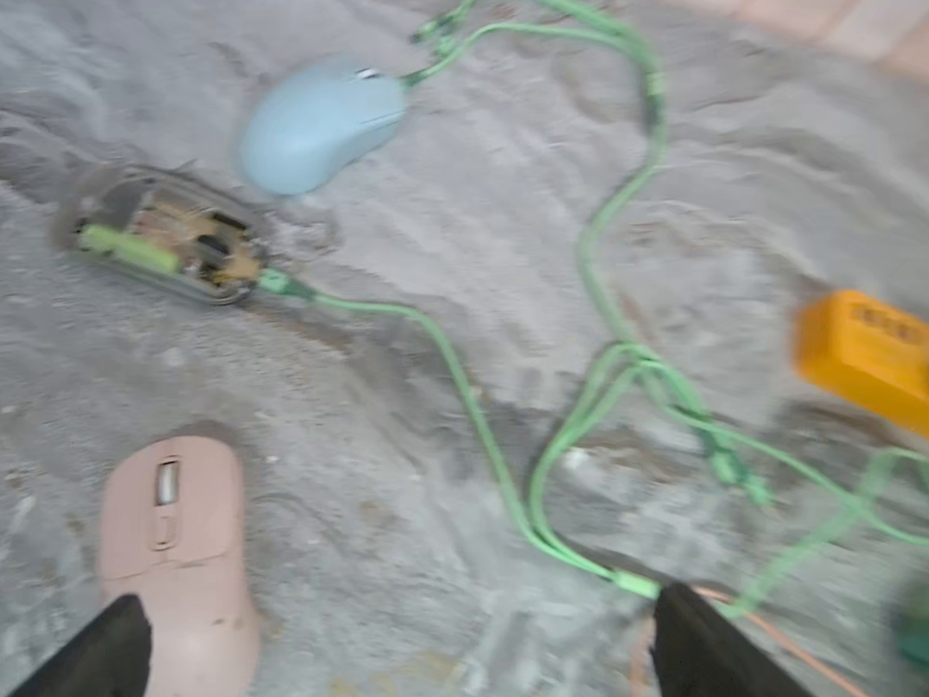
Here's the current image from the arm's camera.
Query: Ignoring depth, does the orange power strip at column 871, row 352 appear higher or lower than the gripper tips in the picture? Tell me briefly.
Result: In the picture, the orange power strip at column 871, row 352 appears higher than the gripper tips.
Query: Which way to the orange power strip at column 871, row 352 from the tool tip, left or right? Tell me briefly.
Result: From what I can see, right.
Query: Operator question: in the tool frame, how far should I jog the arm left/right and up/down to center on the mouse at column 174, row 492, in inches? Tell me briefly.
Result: The gripper should go 3.8 inches left and 3.0 inches down.
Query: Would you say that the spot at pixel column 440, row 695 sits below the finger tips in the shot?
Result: Yes.
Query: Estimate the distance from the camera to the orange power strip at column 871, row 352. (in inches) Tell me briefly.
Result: It's 11.6 inches away.
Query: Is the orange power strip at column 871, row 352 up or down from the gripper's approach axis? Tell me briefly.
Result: Move the gripper down.
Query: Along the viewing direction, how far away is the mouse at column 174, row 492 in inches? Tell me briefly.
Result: I'd say 8.8 inches.
